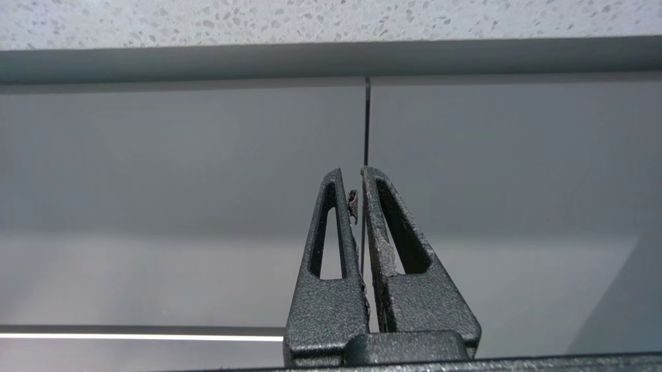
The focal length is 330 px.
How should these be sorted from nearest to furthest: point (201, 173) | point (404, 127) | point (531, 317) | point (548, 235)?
point (404, 127), point (201, 173), point (548, 235), point (531, 317)

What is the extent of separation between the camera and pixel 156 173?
26.5 cm

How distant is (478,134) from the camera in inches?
9.71

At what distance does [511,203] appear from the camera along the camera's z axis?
27.8 cm

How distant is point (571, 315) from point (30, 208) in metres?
0.517

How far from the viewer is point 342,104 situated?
0.233m

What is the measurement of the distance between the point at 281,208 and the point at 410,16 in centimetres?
17.6

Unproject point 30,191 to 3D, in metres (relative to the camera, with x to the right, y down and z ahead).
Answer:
(-0.251, 0.004, 0.276)

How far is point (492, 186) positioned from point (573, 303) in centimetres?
17.0

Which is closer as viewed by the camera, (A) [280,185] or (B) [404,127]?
(B) [404,127]

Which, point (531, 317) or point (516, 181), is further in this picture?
point (531, 317)

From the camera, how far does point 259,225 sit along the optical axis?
289mm

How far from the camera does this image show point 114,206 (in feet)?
0.919

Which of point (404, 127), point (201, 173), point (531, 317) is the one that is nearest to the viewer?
point (404, 127)

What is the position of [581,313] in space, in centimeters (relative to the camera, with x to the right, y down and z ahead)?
(25.3, 12.8, 33.3)

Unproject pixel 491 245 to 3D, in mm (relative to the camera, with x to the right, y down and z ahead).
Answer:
(144, 53, 299)

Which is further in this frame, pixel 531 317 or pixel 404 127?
pixel 531 317

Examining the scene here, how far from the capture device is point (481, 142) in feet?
0.821

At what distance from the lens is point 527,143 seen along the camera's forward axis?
0.249 m

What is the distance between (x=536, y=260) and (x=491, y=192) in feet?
0.299

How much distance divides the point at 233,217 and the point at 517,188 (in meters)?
0.237

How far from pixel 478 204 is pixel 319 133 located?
147 millimetres

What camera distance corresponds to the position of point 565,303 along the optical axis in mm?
328
